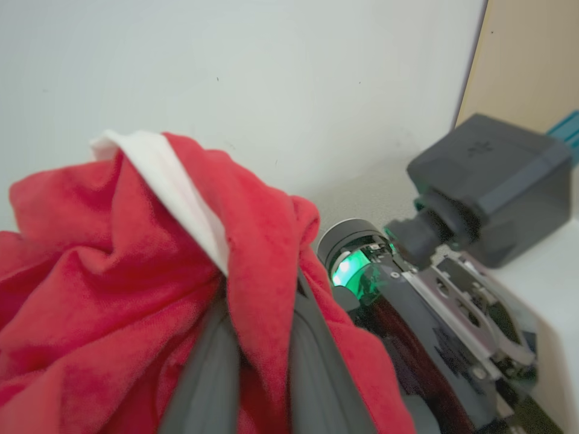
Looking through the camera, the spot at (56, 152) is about 52 centimeters away.
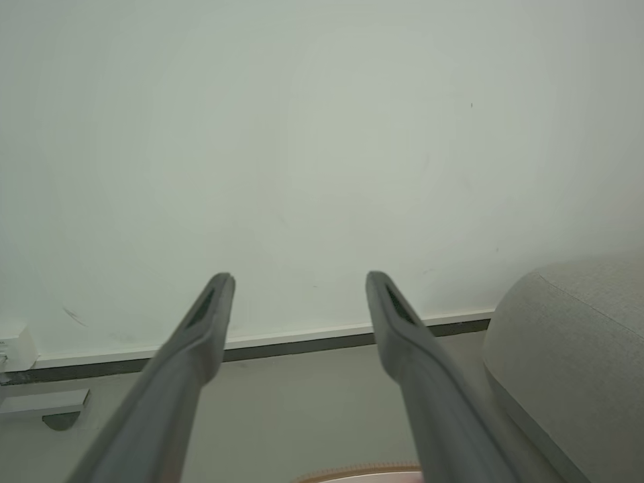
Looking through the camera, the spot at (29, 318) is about 64 centimeters away.
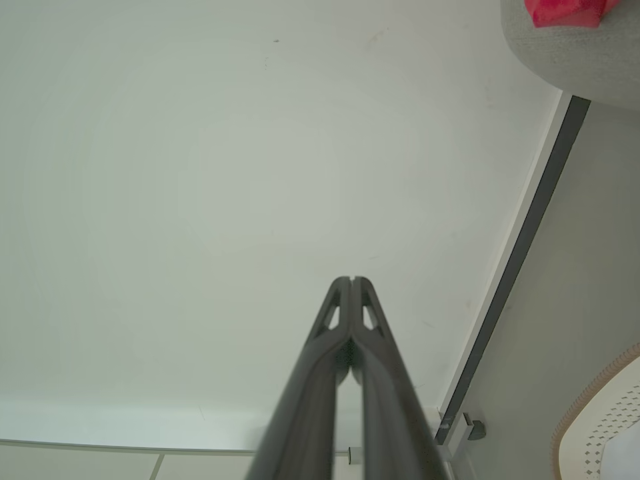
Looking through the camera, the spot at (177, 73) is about 60 centimeters away.
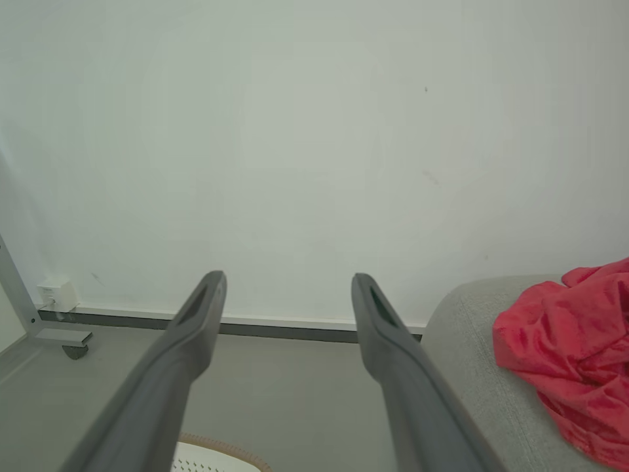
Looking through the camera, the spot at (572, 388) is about 25 centimeters away.
